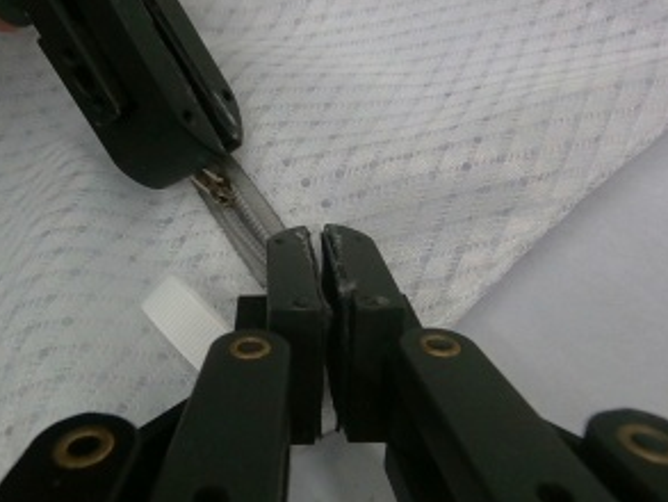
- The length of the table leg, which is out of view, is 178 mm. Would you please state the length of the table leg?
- The length of the table leg is 178 mm.
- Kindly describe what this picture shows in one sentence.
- The picture shows a black gripper in the foreground and another black gripper-like device at the upper left, which is at a zipper on white patterned fabric.
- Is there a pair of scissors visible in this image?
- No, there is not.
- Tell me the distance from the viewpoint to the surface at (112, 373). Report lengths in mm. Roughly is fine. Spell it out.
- Ninety-one millimetres
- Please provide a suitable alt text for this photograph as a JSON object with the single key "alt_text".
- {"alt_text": "Black robotic grippers positioned over white textured fabric with a grey zipper"}
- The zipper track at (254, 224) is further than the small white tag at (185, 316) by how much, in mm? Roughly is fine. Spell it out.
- Twenty-five millimetres
